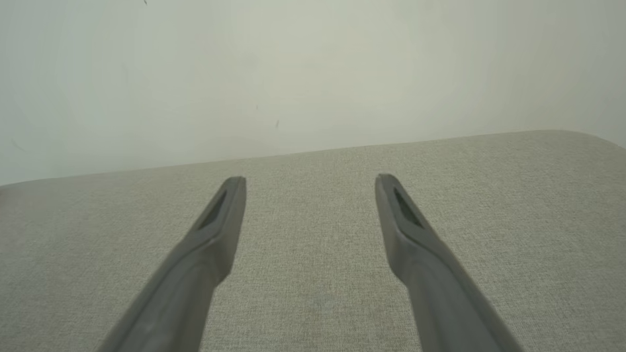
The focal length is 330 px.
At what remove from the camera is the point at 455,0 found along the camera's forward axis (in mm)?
521

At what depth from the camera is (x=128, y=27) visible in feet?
1.926

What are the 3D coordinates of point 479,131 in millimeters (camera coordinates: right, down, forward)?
(317, -85, 607)

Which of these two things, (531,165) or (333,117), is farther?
(333,117)

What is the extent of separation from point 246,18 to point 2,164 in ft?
2.197

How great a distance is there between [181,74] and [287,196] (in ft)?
1.292

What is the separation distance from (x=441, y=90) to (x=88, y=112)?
69.5 centimetres

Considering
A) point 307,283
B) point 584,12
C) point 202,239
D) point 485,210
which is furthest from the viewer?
point 584,12

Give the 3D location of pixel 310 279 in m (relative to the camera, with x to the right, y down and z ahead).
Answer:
(-0.001, 0.081, 0.256)

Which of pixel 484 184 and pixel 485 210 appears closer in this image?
pixel 485 210

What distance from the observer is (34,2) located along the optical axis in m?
0.583

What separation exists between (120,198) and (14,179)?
557 mm

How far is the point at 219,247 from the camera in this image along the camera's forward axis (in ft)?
0.284

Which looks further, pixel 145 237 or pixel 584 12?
pixel 584 12

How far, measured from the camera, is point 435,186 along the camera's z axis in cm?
34.4

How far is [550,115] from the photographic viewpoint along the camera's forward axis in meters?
0.581

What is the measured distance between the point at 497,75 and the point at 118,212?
62.4 cm

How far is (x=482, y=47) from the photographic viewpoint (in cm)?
54.6

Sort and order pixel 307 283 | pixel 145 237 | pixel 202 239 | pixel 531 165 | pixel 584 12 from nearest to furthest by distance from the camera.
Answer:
pixel 202 239 < pixel 307 283 < pixel 145 237 < pixel 531 165 < pixel 584 12

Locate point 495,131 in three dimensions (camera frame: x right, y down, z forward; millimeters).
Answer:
(347, -85, 603)

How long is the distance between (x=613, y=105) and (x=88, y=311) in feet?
2.699

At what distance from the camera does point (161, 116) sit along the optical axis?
0.655 metres

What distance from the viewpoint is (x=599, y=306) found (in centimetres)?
20.1
